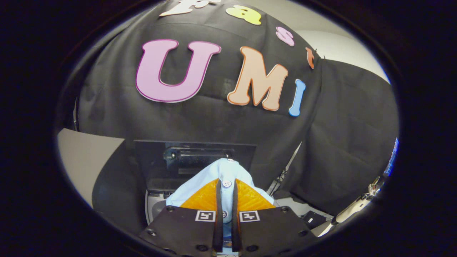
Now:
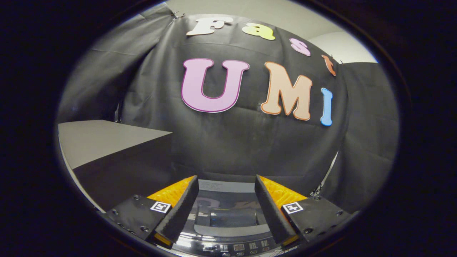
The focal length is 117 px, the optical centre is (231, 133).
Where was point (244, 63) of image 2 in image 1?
[215, 45]
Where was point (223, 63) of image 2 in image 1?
[190, 45]
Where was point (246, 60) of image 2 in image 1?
[219, 43]
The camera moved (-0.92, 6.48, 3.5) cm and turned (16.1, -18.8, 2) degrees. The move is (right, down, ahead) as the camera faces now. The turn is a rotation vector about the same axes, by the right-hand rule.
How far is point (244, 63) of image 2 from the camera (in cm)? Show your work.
Match in image 1: (215, 45)
Lens distortion: too large to triangulate
Depth by eye ≈ 45.0 cm
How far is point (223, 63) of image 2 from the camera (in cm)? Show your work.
Match in image 1: (190, 45)
Lens distortion: too large to triangulate
Depth by eye ≈ 44.1 cm
